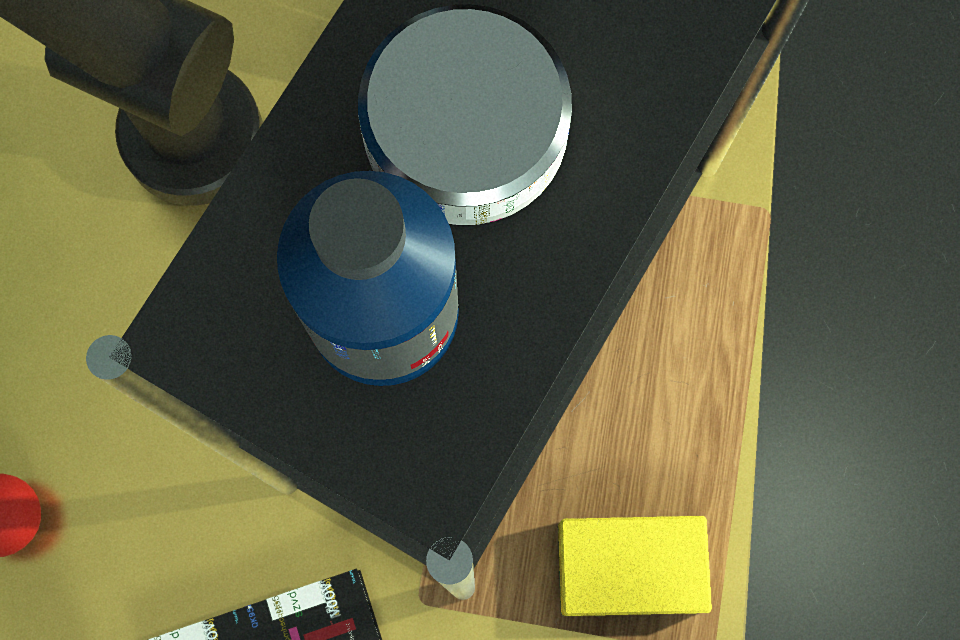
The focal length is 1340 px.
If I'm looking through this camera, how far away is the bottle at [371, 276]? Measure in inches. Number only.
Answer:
17.0
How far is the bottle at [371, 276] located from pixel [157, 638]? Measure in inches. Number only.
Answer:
25.7
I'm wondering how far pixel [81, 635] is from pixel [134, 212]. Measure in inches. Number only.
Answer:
13.3
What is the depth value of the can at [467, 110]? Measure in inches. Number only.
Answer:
20.8
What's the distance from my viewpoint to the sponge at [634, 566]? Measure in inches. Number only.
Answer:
39.5
